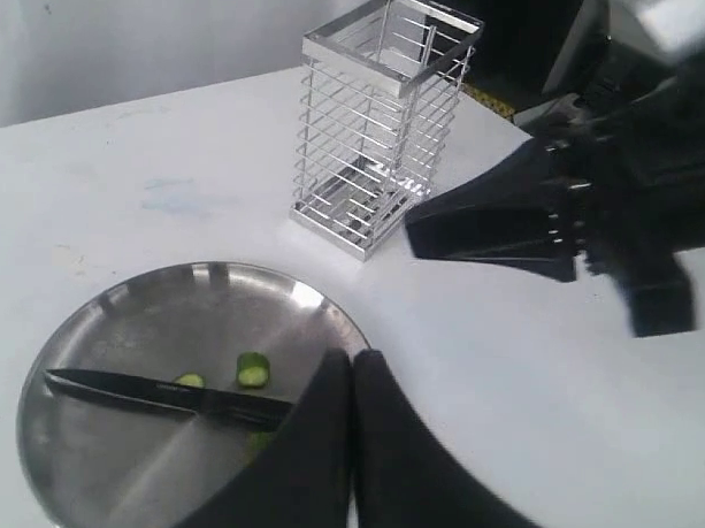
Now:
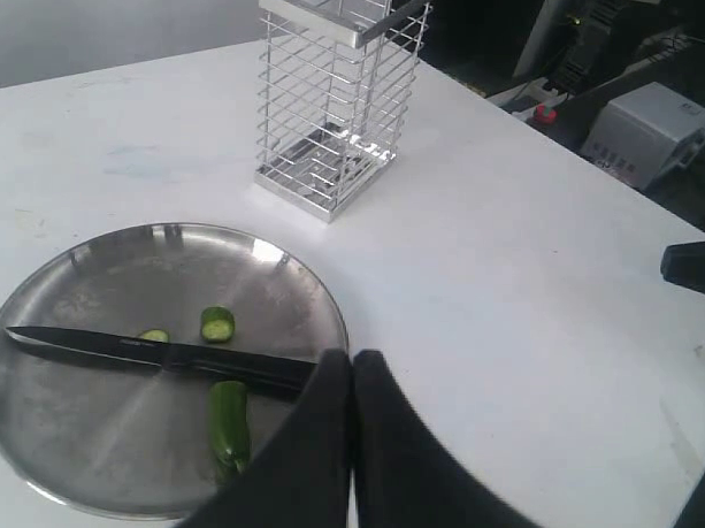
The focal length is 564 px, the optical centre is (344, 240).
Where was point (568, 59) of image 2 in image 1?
[601, 78]
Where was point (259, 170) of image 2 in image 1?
[294, 206]
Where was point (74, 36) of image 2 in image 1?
[115, 65]
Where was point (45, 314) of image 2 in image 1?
[84, 356]
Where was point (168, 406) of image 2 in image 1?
[203, 456]
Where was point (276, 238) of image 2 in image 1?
[310, 277]
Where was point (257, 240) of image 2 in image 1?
[291, 281]
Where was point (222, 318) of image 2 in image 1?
[258, 363]
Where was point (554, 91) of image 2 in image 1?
[585, 108]
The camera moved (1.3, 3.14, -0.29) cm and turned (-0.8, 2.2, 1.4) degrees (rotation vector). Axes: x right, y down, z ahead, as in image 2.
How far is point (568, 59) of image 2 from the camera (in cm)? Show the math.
Match in image 1: (601, 78)
Lens distortion: small
Without the rotation = (601, 78) rotated by (0.8, -2.2, -1.4) degrees = (572, 66)
Disparity in y = 66 - 59 = 7 px, too small to triangulate
Depth: about 256.5 cm
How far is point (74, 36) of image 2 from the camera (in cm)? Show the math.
Match in image 1: (115, 65)
Lens distortion: small
Without the rotation = (115, 65) rotated by (0.8, -2.2, -1.4) degrees = (84, 59)
Disparity in y = 59 - 36 = 23 px
Pixels from centre = 59 - 240 = -181 px
Depth = (focal length * move down - pixels from centre * move ahead) / disparity = (564 * 3.14 - (-181) * (-0.29)) / 23 = (1770.96 - 52.49) / 23 = 1718.47 / 23 = 74.7 cm
